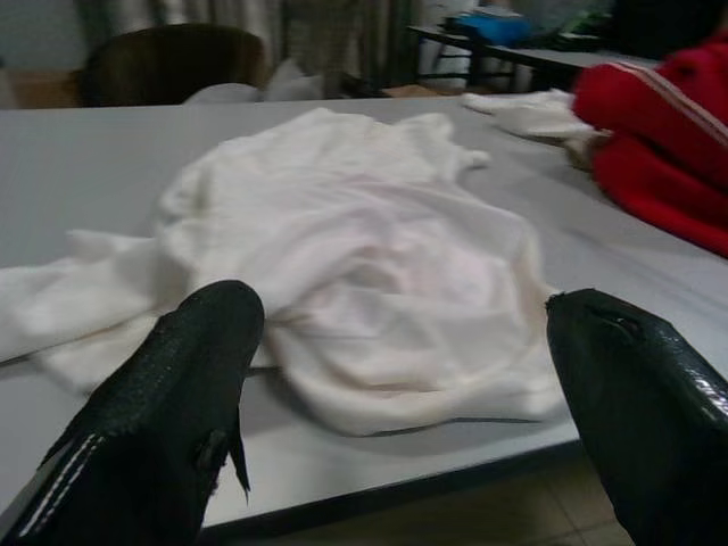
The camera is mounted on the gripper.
From the lens, the white shirt at pixel (340, 261) is about 24 centimeters away.
From the lens, pixel (239, 269) is about 22 centimeters away.
From the lens, pixel (179, 233) is about 24 centimeters away.
From the lens, pixel (684, 158) is about 39 centimeters away.
